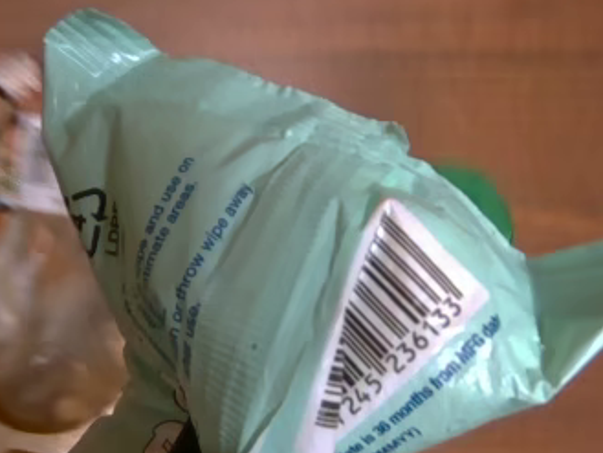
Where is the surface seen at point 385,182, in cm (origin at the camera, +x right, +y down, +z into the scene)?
(1.1, -0.6, 7.8)

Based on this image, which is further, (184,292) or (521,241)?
(521,241)

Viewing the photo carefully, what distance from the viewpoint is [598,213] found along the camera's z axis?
1.248 feet

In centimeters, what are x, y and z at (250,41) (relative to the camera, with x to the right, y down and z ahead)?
(-2.6, -9.4, 30.3)

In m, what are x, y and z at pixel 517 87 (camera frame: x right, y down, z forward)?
(0.126, -0.082, 0.357)

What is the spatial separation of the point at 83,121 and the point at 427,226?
5.2 centimetres

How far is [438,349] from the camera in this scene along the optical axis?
0.233 ft

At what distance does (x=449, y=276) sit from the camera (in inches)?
2.87

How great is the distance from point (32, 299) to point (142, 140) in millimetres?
224

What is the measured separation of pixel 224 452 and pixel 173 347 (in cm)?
1.6

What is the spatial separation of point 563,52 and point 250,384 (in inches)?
14.26

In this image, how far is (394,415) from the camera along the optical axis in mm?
70

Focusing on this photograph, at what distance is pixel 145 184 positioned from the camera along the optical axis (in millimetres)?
80

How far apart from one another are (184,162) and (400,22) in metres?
0.28

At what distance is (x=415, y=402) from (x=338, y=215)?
0.079ft

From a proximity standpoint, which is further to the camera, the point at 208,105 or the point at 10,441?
the point at 10,441

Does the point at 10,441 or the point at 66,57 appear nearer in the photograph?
the point at 66,57

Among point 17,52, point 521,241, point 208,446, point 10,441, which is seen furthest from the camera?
point 521,241

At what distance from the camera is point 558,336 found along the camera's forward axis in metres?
0.08

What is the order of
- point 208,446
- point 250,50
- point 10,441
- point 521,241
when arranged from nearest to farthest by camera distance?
point 208,446, point 10,441, point 250,50, point 521,241

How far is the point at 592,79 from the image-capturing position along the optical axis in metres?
0.38

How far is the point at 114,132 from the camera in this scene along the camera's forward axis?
84 millimetres

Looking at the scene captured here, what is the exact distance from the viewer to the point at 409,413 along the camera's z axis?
0.232 feet
